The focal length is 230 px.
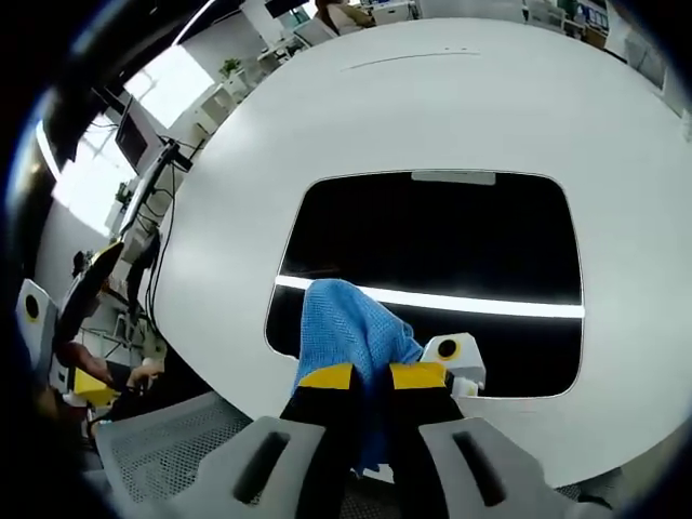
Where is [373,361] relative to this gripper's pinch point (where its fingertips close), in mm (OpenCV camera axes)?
(-4, -8, -26)

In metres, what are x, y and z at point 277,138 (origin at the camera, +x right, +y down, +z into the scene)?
(-0.126, -0.194, 0.301)

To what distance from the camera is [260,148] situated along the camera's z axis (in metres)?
0.310

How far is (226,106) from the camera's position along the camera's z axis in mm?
3148

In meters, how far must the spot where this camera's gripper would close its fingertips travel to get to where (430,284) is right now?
0.055

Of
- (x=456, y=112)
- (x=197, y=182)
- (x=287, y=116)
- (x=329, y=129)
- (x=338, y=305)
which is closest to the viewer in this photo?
(x=338, y=305)

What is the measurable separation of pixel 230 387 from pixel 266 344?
6.8cm

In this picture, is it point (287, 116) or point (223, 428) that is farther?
point (287, 116)

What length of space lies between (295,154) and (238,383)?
269 mm

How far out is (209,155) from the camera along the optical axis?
0.446 m

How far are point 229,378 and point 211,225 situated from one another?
0.216 metres

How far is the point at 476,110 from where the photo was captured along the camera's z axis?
0.188 meters

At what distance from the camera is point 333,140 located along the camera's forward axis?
0.798ft

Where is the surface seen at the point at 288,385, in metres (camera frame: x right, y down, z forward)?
(-0.054, 0.095, 0.152)

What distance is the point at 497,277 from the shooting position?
0.404 feet

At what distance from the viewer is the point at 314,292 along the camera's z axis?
133mm

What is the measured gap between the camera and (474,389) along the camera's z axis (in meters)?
0.104

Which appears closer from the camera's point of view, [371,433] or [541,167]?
[371,433]

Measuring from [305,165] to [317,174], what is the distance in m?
0.029

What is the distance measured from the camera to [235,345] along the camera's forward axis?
0.604ft

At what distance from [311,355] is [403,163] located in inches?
6.78

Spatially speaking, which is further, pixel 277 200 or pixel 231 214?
pixel 231 214

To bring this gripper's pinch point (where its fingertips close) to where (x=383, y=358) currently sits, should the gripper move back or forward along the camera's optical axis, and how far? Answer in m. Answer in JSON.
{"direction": "back", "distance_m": 0.025}

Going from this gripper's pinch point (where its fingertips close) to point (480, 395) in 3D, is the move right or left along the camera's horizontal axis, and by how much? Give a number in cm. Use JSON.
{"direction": "right", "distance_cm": 6.0}

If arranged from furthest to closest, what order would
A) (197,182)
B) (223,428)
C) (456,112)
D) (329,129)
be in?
(197,182), (329,129), (456,112), (223,428)

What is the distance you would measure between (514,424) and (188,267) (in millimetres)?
401

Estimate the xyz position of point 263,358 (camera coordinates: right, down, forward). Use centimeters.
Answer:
(-8.0, 8.0, 16.8)
